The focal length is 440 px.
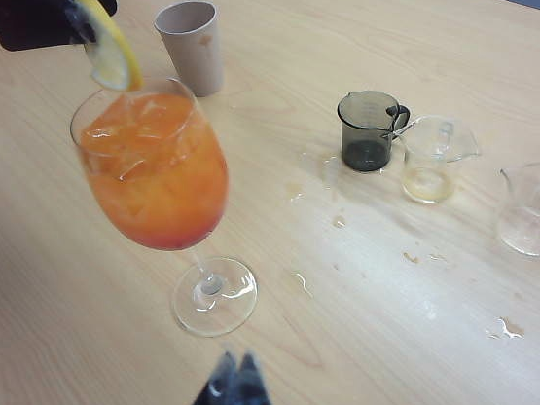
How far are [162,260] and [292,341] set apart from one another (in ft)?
0.471

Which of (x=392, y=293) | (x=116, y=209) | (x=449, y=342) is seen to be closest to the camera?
(x=116, y=209)

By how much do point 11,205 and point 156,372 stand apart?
0.263 metres

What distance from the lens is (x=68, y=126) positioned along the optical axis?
21.96 inches

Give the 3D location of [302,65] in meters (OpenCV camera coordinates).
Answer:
(0.043, -0.183, 0.586)

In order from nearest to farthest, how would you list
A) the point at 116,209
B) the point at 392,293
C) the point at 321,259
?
the point at 116,209, the point at 392,293, the point at 321,259

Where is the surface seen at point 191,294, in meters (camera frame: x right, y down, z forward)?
(-0.067, 0.079, 0.384)

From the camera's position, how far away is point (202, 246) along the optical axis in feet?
1.369

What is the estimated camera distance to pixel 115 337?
14.57 inches

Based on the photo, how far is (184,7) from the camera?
53.2 cm

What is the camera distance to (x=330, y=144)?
48.4cm

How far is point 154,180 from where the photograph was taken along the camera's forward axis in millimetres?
221

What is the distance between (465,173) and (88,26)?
363 millimetres

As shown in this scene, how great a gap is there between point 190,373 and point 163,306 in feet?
0.211

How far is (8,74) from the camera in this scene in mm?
653

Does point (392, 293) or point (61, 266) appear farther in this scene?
point (61, 266)

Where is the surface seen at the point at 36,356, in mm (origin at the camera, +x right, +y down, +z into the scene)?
(-189, 125, 368)

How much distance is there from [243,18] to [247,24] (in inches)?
0.78

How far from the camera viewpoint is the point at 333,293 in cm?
37.1

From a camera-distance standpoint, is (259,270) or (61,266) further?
(61,266)

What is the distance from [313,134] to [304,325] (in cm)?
22.6

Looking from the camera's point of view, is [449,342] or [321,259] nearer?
[449,342]

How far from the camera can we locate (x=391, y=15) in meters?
0.644
